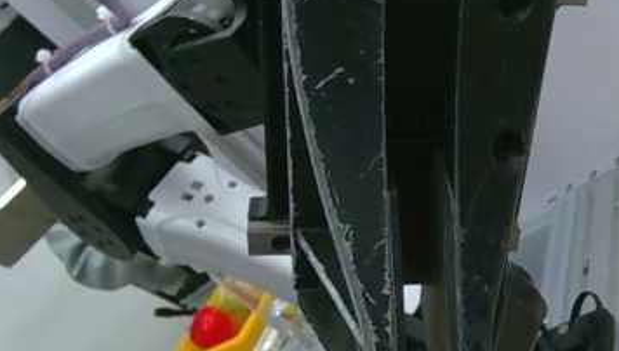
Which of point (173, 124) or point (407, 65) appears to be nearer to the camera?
point (407, 65)

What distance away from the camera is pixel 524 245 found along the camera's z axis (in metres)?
0.719

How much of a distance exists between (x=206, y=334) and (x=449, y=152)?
3.870 feet

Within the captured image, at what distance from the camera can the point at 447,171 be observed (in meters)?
0.172

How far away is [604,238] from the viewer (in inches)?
24.23

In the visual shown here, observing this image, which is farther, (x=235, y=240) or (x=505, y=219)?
(x=235, y=240)

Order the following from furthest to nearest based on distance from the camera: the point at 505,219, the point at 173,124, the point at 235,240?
the point at 235,240
the point at 173,124
the point at 505,219

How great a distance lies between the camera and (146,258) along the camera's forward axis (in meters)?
0.516

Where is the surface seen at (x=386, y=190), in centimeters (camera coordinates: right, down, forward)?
(1.8, 0.3, 16.8)

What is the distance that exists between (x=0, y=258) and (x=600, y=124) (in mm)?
1042

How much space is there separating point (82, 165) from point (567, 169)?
1.468 feet

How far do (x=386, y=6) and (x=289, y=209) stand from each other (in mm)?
63

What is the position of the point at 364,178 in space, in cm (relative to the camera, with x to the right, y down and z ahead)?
(1.2, 0.1, 16.7)

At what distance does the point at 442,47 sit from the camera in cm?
17.3

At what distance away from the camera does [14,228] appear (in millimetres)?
1335

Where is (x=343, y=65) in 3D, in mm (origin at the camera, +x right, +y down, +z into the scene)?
(8, -24, 167)

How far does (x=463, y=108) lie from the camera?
166 millimetres

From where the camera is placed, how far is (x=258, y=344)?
1.072m

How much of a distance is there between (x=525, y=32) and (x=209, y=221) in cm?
35.4

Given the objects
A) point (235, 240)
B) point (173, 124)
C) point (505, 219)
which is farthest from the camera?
point (235, 240)

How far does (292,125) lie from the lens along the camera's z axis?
190mm

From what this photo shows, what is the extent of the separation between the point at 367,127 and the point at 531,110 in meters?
0.037

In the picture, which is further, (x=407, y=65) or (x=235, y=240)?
(x=235, y=240)
